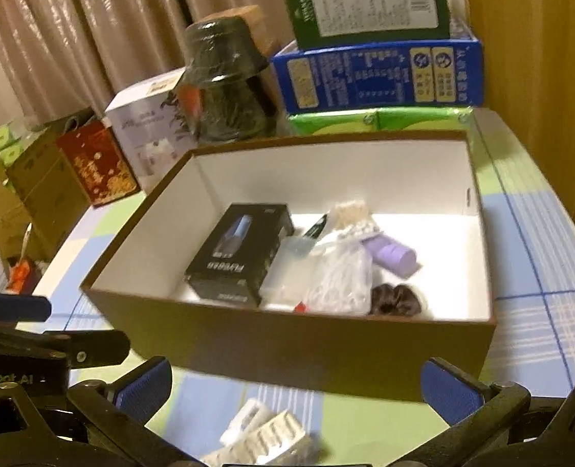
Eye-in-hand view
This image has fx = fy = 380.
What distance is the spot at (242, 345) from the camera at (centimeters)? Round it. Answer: Roughly 29 cm.
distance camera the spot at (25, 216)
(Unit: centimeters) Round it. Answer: 107 cm or so.
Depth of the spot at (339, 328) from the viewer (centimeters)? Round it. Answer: The depth is 23 cm.
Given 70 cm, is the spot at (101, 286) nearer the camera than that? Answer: yes
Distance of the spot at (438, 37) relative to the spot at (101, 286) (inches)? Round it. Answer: Close to 19 in.
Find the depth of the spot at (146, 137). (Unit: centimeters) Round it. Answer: Roughly 59 cm.
